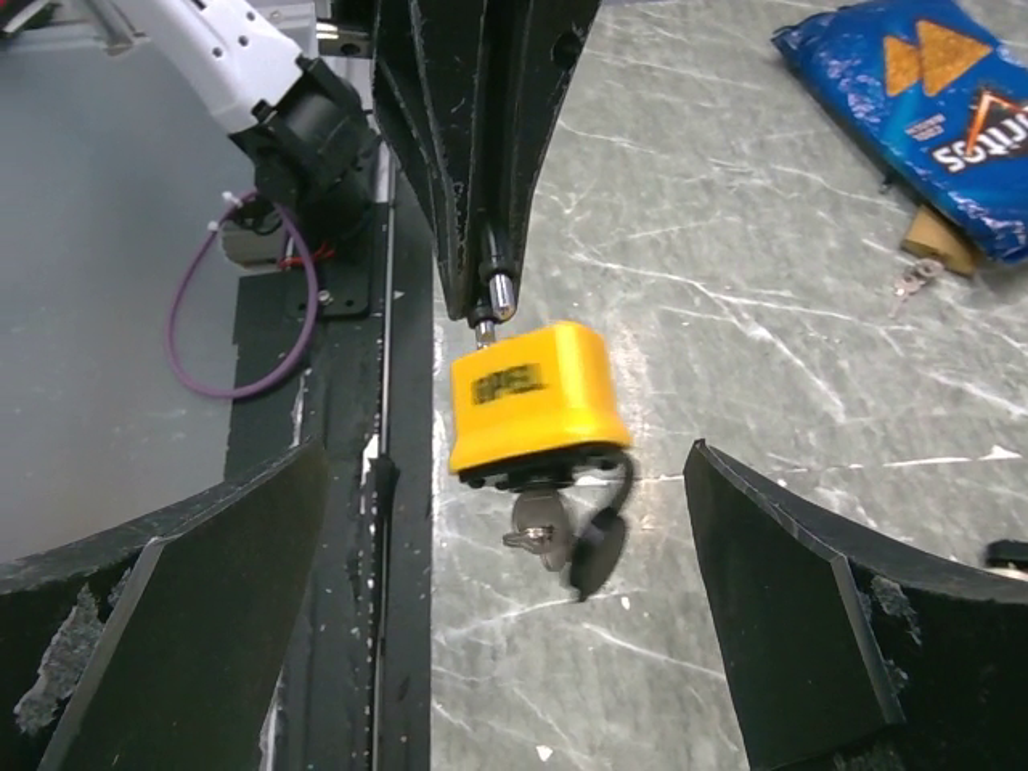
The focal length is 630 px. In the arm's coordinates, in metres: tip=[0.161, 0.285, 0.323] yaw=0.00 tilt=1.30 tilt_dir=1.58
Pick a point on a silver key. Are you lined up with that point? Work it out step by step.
Silver key: at (540, 534)
Going straight down, the gripper lands at: (507, 477)
Offset right in the picture ~ 0.008 m
Offset up in the picture ~ -0.013 m
Picture right, in the arm's axes = (cos(yaw), sin(yaw)) = (cos(0.00), sin(0.00)) = (1.000, 0.000)
Picture up, in the arm's axes = (-sin(yaw), cos(yaw)) = (0.000, 1.000)
Move = offset right * picture right + offset up * picture up = 0.008 * (1.000, 0.000) + (-0.013) * (0.000, 1.000) = (0.008, -0.013) m
New position = tip + move = (0.161, 0.285) + (0.008, -0.013) = (0.169, 0.272) m
Distance to move = sqrt(0.008**2 + (-0.013)**2) = 0.015 m
Lined up (within 0.02 m)? 0.015 < 0.02, so yes
